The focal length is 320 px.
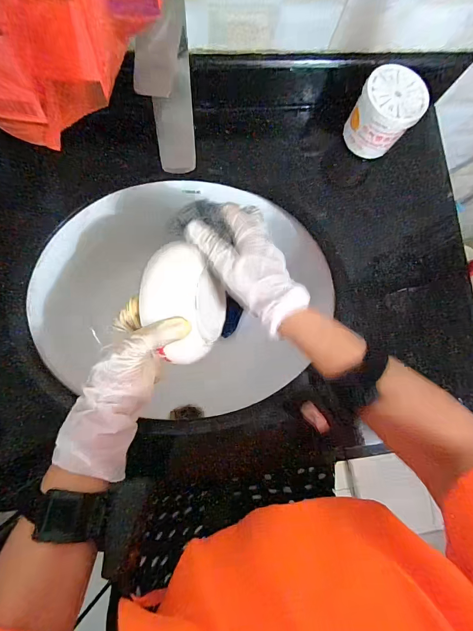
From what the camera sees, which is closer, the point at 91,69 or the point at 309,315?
the point at 91,69

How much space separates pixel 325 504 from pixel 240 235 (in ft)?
0.886

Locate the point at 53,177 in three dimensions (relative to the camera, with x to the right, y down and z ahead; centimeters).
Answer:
(-26.5, -20.0, 46.9)

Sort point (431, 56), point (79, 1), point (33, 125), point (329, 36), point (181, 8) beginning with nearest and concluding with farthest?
point (79, 1)
point (33, 125)
point (181, 8)
point (329, 36)
point (431, 56)

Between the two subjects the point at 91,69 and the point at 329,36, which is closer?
the point at 91,69

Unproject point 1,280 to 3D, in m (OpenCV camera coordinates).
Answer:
(-0.316, -0.047, 0.435)

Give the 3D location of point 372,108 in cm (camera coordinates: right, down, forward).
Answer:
(16.5, -25.0, 39.1)

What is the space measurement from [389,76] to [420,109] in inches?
2.15

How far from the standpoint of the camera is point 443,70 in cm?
44.1

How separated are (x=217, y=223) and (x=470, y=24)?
15.61 inches

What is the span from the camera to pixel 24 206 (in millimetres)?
455

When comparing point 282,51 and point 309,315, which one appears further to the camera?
point 282,51

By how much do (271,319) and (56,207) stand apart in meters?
0.381

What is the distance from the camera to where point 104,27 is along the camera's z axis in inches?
7.82

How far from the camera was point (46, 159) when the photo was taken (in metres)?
0.459

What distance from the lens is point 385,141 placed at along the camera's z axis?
0.423 m

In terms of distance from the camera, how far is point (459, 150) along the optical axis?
2.086ft

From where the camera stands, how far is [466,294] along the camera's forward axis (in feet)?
1.485

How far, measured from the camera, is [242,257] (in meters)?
0.305

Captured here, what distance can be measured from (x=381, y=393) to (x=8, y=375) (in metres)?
0.441

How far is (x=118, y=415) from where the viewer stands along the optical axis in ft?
0.966

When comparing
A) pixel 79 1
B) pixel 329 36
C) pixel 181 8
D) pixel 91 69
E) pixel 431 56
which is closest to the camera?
pixel 79 1

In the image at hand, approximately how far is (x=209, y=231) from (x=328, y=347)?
16.1 centimetres
